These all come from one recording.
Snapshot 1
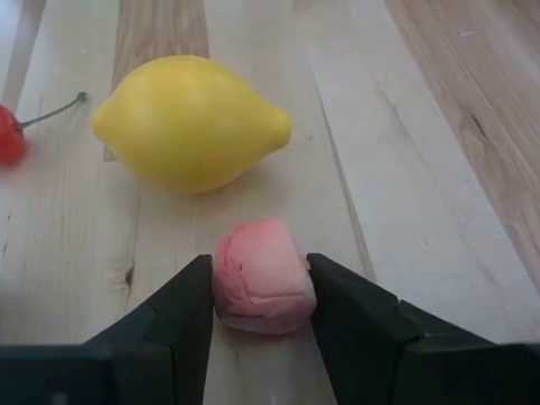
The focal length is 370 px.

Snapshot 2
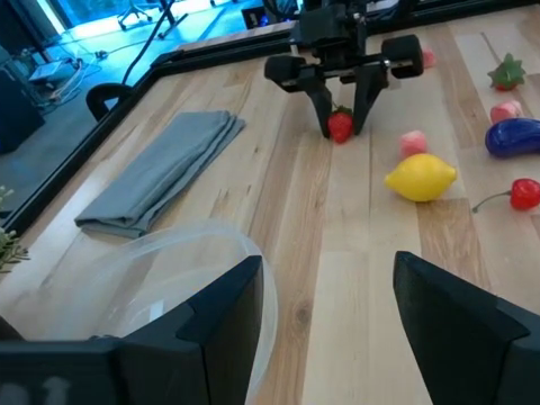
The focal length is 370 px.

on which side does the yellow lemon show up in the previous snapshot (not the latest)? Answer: Left
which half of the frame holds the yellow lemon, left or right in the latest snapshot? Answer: Right
